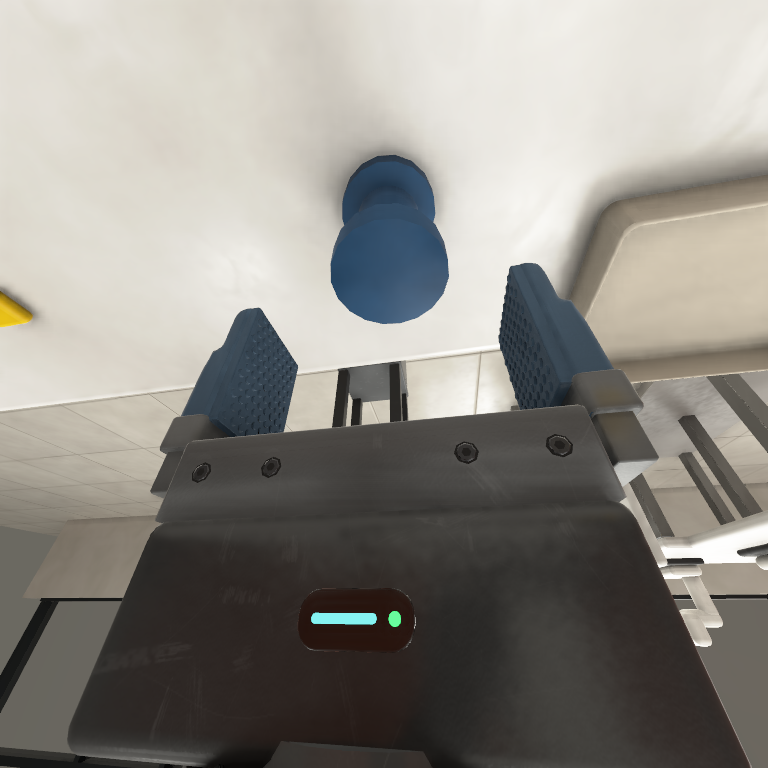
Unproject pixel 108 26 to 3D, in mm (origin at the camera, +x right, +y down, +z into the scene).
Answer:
(-118, -153, 130)

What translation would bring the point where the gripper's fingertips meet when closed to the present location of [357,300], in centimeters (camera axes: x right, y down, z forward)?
(-1.4, -1.6, 2.3)

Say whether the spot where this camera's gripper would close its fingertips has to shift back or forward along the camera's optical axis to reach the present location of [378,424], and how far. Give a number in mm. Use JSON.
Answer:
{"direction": "back", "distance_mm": 59}

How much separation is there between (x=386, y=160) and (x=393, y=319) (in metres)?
0.084

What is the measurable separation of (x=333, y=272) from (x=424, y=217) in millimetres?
47

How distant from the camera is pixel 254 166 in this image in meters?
0.170

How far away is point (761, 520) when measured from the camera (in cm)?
107.6

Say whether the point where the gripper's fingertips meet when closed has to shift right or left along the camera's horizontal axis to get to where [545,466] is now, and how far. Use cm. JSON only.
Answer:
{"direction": "right", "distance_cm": 3.0}

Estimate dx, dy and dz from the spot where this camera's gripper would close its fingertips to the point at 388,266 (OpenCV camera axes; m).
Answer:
(0.001, -0.027, 0.006)

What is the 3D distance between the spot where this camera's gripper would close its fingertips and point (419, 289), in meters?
0.031

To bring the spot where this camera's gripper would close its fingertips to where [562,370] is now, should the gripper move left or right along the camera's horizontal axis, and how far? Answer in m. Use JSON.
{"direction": "right", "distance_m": 0.045}

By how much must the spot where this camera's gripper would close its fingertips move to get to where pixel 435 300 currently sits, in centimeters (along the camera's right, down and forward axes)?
(2.5, -1.7, 2.4)

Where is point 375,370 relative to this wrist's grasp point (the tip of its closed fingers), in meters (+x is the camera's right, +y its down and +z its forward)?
(-0.023, -0.010, 0.673)

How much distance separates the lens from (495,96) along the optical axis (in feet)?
0.482

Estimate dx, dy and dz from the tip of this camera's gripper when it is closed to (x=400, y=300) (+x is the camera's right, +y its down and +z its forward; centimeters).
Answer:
(0.7, -1.6, 2.1)

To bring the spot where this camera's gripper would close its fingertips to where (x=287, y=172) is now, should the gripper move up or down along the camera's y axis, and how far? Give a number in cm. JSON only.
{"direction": "up", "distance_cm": 9.5}

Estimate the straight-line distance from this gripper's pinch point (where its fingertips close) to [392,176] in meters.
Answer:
0.093

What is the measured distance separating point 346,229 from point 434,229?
0.038 m

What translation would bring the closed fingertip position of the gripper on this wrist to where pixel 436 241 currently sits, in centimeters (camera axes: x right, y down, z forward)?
(2.1, -3.5, 0.0)

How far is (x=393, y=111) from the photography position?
15.2 centimetres
